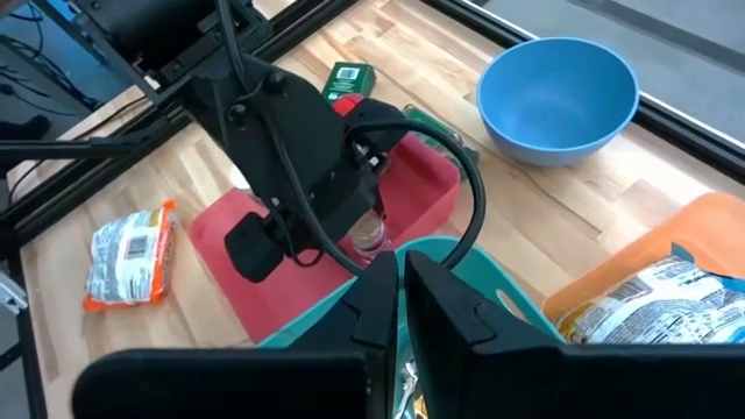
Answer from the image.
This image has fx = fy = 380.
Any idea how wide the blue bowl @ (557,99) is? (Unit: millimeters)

153

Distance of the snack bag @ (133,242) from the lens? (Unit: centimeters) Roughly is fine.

46

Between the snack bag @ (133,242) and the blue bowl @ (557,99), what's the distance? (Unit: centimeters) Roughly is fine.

53

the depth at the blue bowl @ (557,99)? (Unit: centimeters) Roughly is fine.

43

